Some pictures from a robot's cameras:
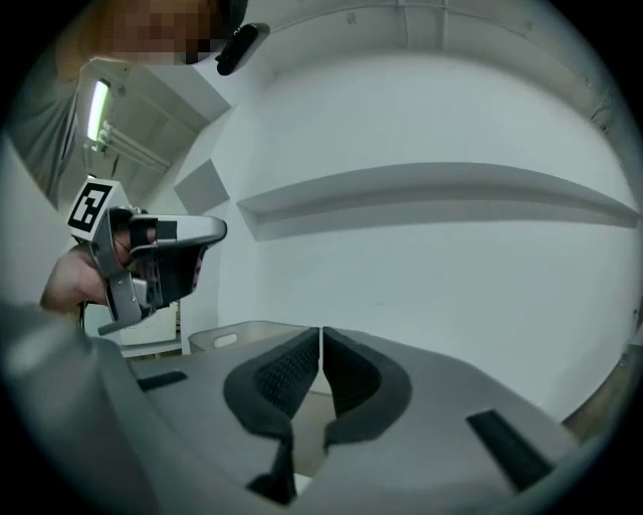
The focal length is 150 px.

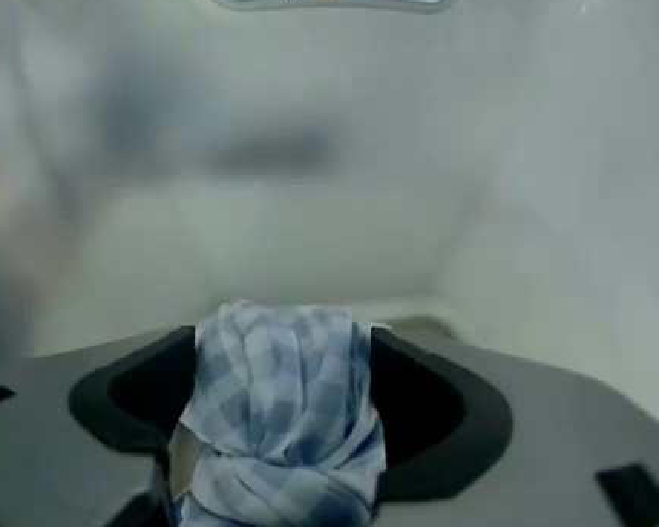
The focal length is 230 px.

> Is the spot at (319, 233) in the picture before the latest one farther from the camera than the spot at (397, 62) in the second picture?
Yes.
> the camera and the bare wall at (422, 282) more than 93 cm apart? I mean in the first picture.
No.
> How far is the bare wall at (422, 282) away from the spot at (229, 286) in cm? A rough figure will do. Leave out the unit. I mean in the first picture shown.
74
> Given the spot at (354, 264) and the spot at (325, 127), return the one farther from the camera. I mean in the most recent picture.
spot at (354, 264)
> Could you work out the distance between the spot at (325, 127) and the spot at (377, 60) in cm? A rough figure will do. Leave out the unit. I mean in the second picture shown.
10
